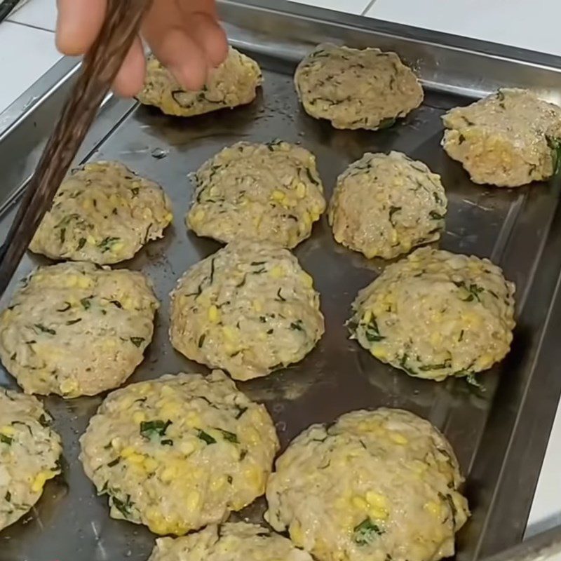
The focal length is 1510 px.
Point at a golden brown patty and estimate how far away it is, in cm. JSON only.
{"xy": [179, 451], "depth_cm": 55.4}
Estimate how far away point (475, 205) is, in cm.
67.3
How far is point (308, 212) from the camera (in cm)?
66.5
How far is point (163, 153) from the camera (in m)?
0.710
